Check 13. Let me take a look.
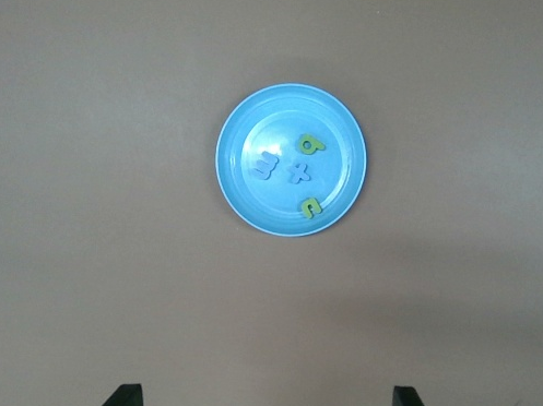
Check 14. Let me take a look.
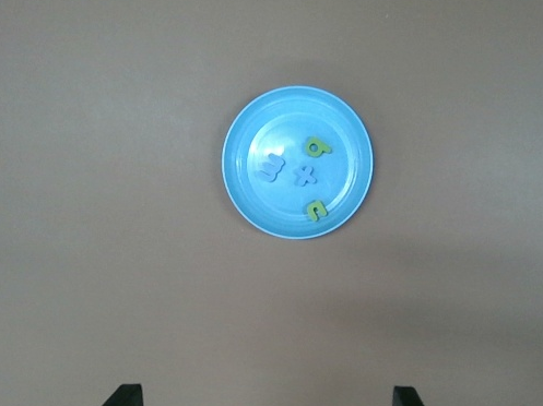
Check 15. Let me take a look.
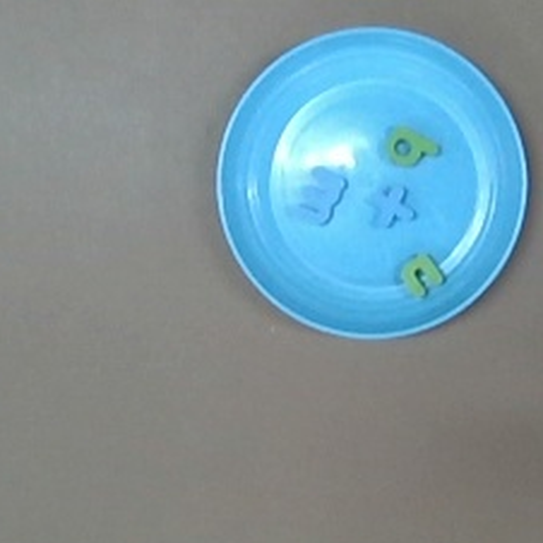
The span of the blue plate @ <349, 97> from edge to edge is 202 millimetres.
